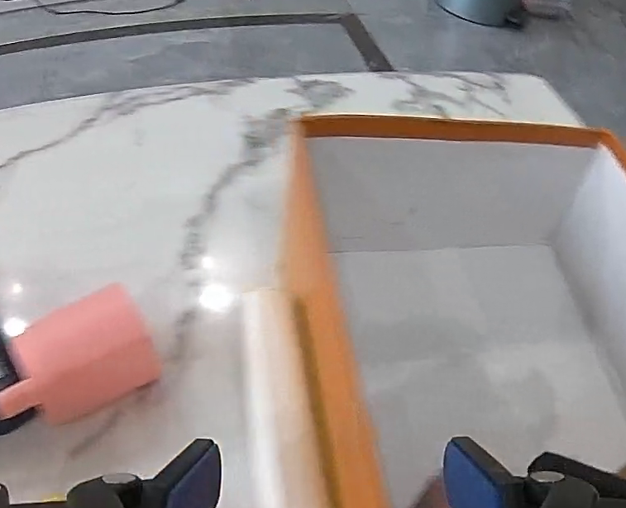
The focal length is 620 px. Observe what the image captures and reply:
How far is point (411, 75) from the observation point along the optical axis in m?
0.595

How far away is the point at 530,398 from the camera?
35.7 cm

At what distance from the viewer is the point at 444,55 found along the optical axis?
1.454 meters

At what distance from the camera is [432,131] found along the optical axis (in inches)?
13.79

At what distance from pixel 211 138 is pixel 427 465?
30.9cm

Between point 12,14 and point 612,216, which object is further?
point 12,14

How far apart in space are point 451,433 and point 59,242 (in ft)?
0.937

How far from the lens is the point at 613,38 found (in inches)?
67.75

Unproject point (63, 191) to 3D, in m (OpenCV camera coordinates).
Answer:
(-0.188, -0.050, 0.438)

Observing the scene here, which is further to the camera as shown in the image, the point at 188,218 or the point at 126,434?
the point at 188,218

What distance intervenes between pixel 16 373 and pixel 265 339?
140 millimetres

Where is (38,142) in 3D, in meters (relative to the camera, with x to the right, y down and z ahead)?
(-0.228, -0.096, 0.474)

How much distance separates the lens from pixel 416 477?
0.316 metres

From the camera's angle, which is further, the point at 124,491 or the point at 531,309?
the point at 531,309

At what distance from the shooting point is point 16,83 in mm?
1220

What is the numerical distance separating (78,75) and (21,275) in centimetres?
101.7

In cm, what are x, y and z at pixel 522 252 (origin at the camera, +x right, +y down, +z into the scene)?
(15.4, -0.3, 43.7)

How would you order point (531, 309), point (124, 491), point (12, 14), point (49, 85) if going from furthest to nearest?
1. point (12, 14)
2. point (49, 85)
3. point (531, 309)
4. point (124, 491)

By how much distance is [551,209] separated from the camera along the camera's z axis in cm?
41.6

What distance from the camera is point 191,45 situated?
136.3 cm

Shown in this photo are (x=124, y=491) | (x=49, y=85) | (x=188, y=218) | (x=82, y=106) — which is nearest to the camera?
(x=124, y=491)

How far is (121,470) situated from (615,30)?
2.023m

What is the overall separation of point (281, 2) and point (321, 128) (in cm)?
136.0
